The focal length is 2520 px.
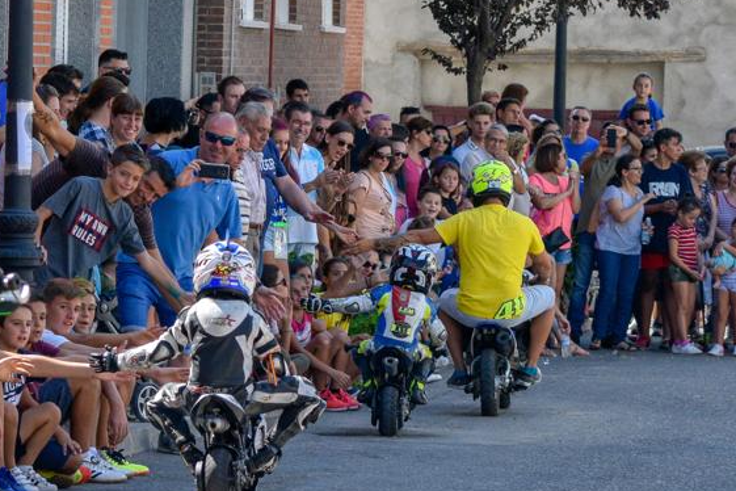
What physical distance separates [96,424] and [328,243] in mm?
5410

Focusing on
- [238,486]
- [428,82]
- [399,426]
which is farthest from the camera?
[428,82]

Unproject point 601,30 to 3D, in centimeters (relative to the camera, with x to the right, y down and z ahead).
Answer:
(394, -362, 4293)

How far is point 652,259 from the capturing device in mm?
22367

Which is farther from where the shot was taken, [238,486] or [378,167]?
[378,167]

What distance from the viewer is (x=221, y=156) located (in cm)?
1433

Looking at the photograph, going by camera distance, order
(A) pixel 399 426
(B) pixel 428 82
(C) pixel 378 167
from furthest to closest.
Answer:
(B) pixel 428 82 > (C) pixel 378 167 > (A) pixel 399 426

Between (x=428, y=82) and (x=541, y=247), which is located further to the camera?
(x=428, y=82)

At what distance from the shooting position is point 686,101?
1694 inches

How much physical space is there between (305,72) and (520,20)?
274 centimetres

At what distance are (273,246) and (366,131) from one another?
4.08 meters

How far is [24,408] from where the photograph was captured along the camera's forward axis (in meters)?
12.3

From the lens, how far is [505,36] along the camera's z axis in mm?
27615

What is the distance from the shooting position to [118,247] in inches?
534

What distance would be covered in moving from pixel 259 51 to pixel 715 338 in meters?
7.32

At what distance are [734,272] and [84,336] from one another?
10680 mm

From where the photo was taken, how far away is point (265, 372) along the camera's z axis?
11931 millimetres

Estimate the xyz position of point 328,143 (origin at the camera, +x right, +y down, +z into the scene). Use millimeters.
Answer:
(-298, -771, 19154)

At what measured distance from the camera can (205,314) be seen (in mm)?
11714

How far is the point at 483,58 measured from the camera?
27162 millimetres

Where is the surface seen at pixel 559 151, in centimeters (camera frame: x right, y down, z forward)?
(156, -77, 2075)

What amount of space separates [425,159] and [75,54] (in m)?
3.42
